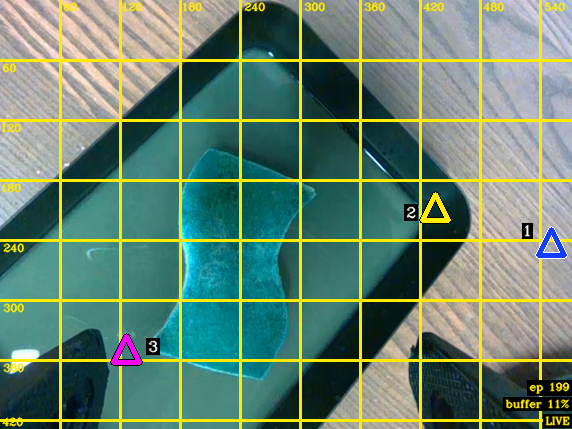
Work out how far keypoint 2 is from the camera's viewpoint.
~26.2 cm
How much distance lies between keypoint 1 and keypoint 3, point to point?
~31.5 cm
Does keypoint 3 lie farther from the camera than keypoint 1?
no
